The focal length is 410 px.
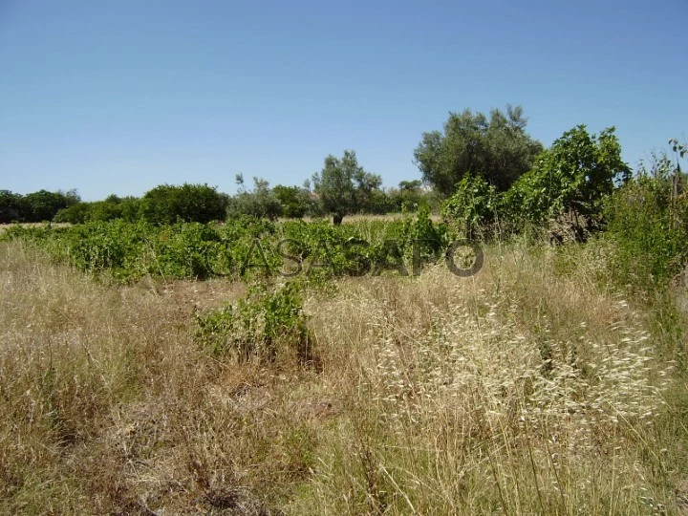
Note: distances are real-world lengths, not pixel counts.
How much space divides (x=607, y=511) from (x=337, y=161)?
26.1 meters

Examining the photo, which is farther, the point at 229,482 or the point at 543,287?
the point at 543,287

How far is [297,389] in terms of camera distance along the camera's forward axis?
3.23m

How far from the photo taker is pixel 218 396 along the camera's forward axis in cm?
289

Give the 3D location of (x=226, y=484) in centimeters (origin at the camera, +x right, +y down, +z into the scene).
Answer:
(-62, 120, 217)

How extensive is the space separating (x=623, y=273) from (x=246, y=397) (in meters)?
4.28

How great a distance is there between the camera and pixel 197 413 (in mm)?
2592

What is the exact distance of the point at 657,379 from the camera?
2691 millimetres

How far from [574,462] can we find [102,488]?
2328 mm

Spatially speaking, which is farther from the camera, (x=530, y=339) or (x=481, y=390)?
(x=530, y=339)

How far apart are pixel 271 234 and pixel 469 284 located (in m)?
6.29

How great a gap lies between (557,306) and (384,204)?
2655 cm

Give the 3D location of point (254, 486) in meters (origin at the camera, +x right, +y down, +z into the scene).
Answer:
(-0.47, 1.21, 2.17)

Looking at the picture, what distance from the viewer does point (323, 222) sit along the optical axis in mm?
9742

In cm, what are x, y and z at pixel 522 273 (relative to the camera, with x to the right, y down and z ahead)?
(213, 19, 491)

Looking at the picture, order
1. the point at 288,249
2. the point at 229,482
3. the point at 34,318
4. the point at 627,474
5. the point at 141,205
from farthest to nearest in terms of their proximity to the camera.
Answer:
the point at 141,205, the point at 288,249, the point at 34,318, the point at 229,482, the point at 627,474

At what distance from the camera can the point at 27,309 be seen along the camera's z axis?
4.06m

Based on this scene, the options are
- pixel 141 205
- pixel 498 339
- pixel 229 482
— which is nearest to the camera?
pixel 229 482

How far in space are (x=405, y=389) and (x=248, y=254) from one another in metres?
5.12

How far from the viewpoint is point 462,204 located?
9539 millimetres

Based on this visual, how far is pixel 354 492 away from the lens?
187 cm

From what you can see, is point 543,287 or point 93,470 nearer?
point 93,470

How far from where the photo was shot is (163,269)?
7.58 metres
